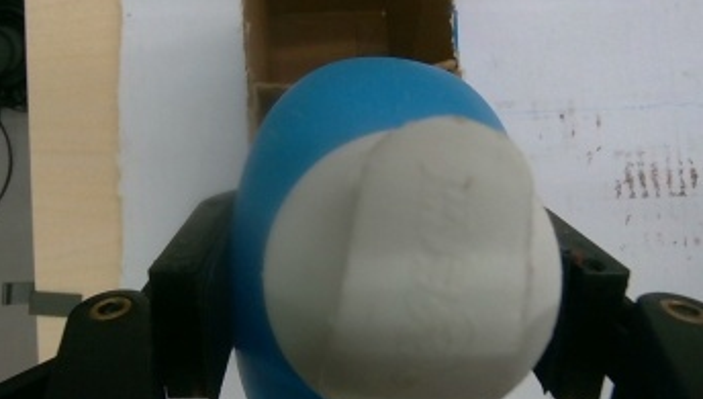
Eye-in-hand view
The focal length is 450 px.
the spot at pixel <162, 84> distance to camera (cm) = 36
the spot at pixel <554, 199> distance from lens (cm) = 39
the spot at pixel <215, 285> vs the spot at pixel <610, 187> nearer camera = spot at pixel <215, 285>
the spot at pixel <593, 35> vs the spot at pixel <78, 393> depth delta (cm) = 33
